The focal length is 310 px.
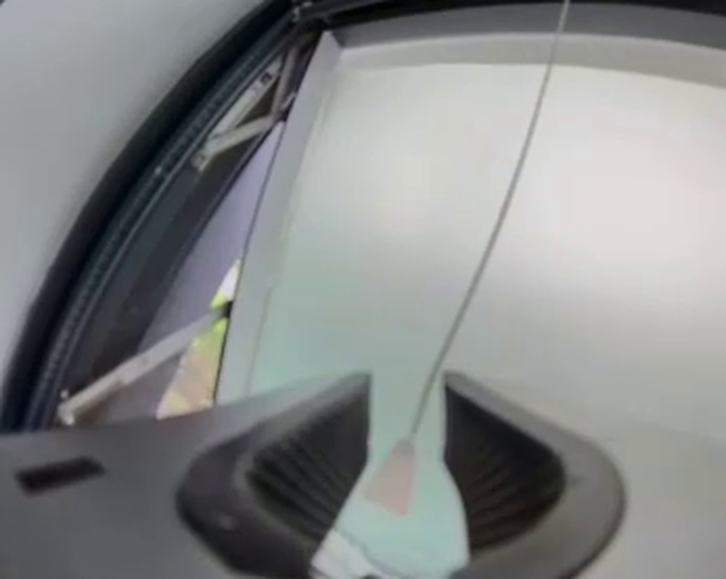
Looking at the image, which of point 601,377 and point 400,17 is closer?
point 601,377

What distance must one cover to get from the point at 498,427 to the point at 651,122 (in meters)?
0.337

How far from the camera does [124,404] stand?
1.480 feet

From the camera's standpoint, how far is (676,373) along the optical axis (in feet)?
0.686

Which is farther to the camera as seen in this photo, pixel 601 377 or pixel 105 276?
pixel 105 276

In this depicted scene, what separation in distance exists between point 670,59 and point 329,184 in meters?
0.459

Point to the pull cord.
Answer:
(511, 191)

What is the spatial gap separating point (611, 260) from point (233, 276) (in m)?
0.525

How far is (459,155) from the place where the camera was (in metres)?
0.328

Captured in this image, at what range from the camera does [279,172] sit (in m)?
0.461

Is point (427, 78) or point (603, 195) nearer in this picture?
point (603, 195)

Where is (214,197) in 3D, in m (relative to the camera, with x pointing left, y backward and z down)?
(0.224, -0.437, -0.129)

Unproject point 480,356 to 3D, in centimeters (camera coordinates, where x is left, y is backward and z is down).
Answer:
(-12.1, -31.9, 7.3)

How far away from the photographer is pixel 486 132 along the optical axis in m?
0.308

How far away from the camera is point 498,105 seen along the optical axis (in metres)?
0.296

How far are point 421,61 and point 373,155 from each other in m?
0.151

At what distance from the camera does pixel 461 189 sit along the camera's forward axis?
32.8 cm

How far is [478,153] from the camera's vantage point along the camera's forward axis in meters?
0.315
